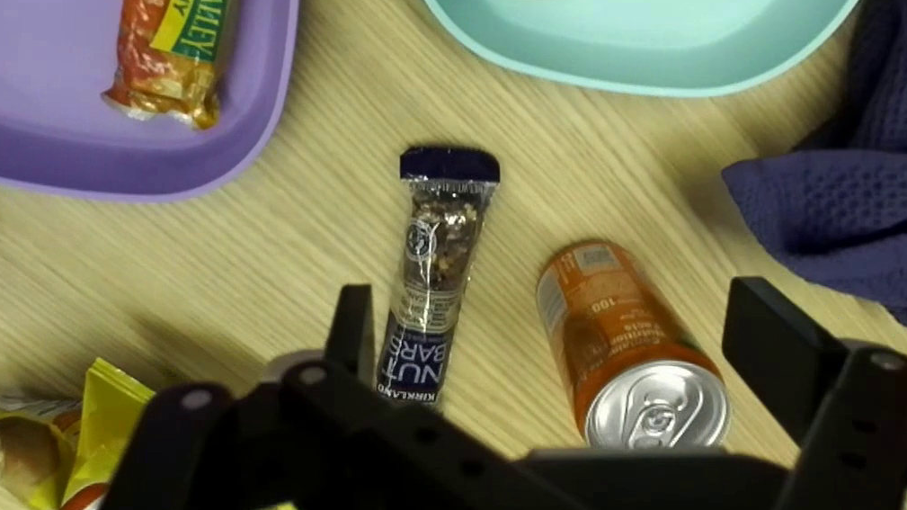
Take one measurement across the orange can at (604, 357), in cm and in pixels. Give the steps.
Real size ≈ 5.1 cm
Edges: (559, 372), (685, 331)
Size in the image = √((685 − 559)² + (372 − 331)²) = 133 px
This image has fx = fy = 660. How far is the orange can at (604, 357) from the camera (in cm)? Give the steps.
Distance = focal length × real size ÷ size in the image = 660 × 5.1 ÷ 133 = 25.3 cm
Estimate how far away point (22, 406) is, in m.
0.328
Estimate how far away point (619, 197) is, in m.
0.317
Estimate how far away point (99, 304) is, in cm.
33.3
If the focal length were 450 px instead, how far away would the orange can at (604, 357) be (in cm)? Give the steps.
Distance = focal length × real size ÷ size in the image = 450 × 5.1 ÷ 133 = 17.3 cm
